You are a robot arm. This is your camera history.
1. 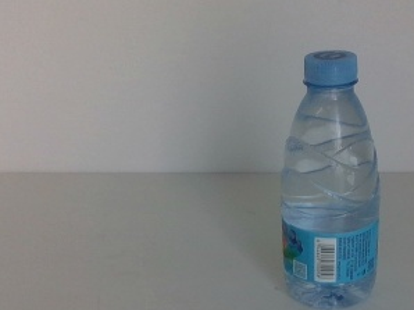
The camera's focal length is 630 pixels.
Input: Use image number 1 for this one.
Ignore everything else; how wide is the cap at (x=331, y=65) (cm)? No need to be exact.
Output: 3
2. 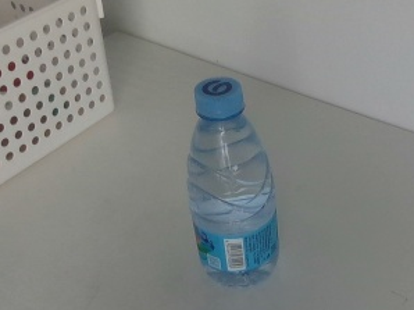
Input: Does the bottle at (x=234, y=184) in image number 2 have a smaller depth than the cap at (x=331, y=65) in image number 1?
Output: no
